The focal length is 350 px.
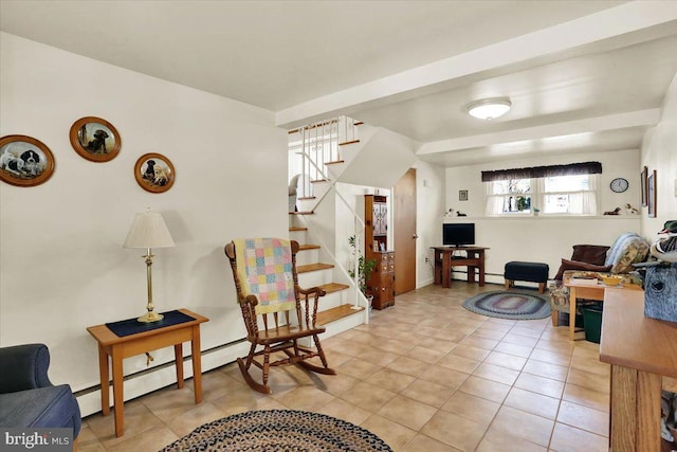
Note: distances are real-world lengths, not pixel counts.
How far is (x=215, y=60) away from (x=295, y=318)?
246 centimetres

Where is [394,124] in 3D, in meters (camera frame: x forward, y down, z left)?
(4.06, -1.19, -0.65)

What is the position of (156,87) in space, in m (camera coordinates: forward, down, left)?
(2.65, -1.06, 1.40)

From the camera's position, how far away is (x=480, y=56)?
2.23 meters

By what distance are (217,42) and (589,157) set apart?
5.93m

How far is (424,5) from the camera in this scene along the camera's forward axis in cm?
176

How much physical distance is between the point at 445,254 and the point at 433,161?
170 cm

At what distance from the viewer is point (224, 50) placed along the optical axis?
7.25 ft

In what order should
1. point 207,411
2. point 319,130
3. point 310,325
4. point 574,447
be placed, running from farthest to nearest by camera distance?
point 319,130 > point 310,325 > point 207,411 > point 574,447

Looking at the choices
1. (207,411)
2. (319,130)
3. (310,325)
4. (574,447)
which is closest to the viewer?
(574,447)

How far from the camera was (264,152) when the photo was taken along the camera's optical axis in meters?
3.42

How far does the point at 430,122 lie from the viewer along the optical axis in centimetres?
400

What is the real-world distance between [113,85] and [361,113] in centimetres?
221

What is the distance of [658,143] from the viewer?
3.36 m

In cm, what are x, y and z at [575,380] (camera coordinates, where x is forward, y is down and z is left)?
(271, 121, -186)

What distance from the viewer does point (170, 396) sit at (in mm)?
2537

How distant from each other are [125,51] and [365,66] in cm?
158

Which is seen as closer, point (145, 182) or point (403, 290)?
point (145, 182)

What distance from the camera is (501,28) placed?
1.98 m

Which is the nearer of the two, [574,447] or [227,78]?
[574,447]

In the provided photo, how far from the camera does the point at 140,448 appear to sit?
1.96 m

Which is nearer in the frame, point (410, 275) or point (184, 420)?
point (184, 420)

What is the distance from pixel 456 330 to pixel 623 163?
4.03m
